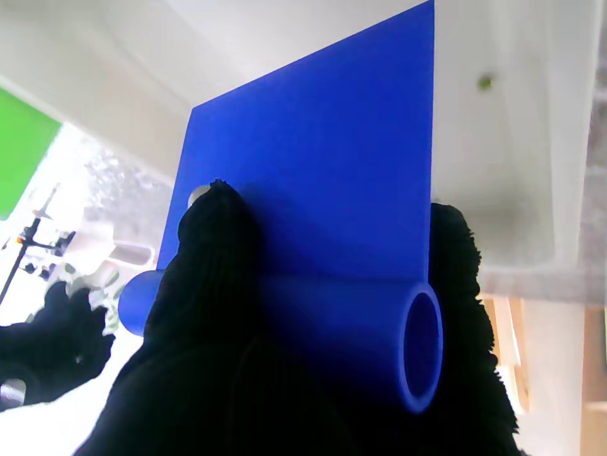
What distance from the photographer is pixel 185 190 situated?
141 millimetres

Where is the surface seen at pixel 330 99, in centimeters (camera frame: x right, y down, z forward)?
(0.8, -3.9, 10.7)

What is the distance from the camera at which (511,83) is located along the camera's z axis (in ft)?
0.474

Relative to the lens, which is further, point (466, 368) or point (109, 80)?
point (109, 80)

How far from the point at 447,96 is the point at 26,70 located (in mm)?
204

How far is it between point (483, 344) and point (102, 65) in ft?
0.732

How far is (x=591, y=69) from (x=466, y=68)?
0.063 meters

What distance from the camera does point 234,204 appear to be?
0.312 feet

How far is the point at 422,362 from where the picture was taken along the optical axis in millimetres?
76

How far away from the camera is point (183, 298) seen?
0.228 feet

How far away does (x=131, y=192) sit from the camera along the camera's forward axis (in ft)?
1.446

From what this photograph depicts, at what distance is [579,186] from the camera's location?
0.130 meters

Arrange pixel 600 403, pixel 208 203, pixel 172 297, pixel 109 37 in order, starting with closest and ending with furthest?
1. pixel 172 297
2. pixel 208 203
3. pixel 109 37
4. pixel 600 403

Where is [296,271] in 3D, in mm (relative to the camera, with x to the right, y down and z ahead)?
(-2, 12, 96)

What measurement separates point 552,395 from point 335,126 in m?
0.422

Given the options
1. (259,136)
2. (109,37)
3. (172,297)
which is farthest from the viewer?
(109,37)

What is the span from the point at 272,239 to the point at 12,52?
0.548 ft

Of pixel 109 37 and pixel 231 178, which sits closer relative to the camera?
pixel 231 178

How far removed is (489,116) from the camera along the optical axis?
16.5 cm

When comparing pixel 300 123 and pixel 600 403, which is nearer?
pixel 300 123

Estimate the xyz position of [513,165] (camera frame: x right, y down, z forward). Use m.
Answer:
(0.118, -0.035, 0.192)

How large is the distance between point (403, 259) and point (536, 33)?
106 millimetres

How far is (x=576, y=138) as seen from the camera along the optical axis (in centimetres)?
10.9
